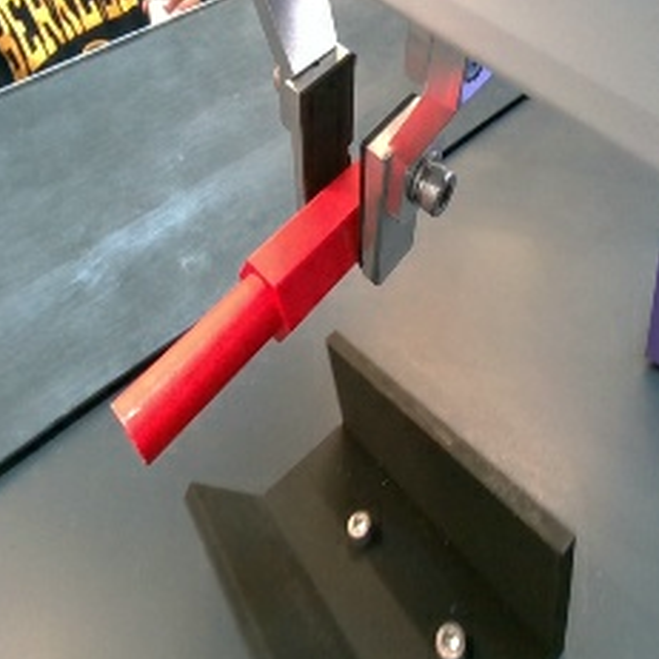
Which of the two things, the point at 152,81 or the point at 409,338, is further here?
the point at 152,81

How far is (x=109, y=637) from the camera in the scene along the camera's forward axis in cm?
19.7

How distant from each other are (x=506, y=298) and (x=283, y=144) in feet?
0.705

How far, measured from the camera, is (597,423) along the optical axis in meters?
0.206

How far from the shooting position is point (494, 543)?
0.152m

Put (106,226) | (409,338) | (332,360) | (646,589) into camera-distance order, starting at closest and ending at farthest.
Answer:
(646,589) → (332,360) → (409,338) → (106,226)

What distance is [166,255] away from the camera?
1.113 ft

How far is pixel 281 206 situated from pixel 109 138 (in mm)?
142

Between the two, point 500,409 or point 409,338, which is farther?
point 409,338

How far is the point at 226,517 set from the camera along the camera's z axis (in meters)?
0.183

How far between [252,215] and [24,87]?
0.193m

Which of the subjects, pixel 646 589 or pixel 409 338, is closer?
pixel 646 589

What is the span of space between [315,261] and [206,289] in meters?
0.217

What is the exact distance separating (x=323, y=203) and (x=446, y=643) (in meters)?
0.120

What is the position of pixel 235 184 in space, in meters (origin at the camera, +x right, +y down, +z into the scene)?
(-0.078, -0.091, 0.367)

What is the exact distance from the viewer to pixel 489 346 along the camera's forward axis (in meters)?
0.255

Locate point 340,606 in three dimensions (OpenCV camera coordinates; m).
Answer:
(0.004, 0.081, 0.174)

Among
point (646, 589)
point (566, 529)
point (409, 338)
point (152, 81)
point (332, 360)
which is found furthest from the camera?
point (152, 81)

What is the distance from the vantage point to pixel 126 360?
1.031 ft

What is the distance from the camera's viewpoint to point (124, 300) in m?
0.323

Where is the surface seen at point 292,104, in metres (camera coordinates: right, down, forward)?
(-0.012, -0.053, 0.138)

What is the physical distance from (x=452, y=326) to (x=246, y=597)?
0.575ft

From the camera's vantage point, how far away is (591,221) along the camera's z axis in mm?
309
